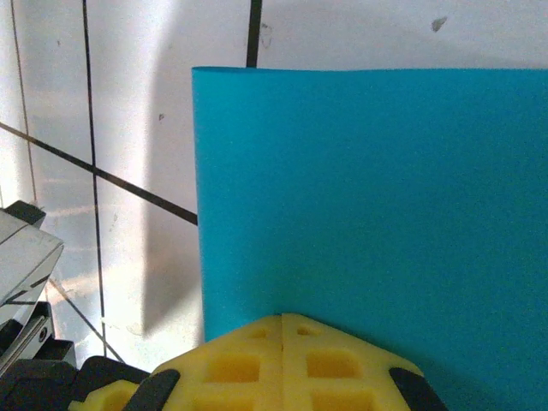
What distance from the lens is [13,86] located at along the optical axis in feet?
0.734

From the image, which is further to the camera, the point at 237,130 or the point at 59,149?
the point at 59,149

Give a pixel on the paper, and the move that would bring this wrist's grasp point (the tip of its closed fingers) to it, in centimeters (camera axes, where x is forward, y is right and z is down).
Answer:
(367, 188), offset (-2.4, 1.7, -3.9)

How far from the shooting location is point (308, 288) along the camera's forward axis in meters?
0.082

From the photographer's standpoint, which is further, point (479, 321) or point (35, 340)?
point (35, 340)

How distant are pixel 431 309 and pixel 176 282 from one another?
93 mm

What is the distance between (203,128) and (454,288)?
0.069m

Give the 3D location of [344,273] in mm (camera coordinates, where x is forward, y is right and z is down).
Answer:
(77, 16, 15)

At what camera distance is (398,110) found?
0.206 ft

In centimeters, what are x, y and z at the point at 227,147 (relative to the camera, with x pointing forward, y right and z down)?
(8.6, -1.2, -1.6)

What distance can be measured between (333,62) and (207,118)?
3.5 centimetres

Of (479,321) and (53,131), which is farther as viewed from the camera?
(53,131)

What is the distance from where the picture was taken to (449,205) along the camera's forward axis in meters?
0.061

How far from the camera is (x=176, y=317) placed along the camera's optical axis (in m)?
0.134

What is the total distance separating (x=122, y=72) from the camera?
5.08 inches

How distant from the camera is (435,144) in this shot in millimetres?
60

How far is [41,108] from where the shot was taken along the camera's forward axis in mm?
195

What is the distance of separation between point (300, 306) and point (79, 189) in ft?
0.489
